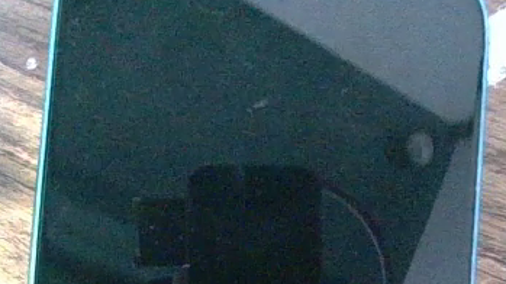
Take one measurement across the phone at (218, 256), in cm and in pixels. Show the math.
Actual span ≈ 7.2 cm
Edges: (32, 246), (475, 270)
Span in the image = √((475 - 32)² + (270 - 246)²) = 444 px
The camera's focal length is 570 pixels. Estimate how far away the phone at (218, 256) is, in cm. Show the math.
Distance from the camera = focal length × actual span / span in the image = 570 × 7.2 / 444 = 9.2 cm
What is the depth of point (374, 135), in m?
0.09
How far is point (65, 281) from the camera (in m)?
0.09
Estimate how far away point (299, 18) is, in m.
0.09
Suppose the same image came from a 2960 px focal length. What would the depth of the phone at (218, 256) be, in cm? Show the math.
Distance from the camera = focal length × actual span / span in the image = 2960 × 7.2 / 444 = 48.0 cm
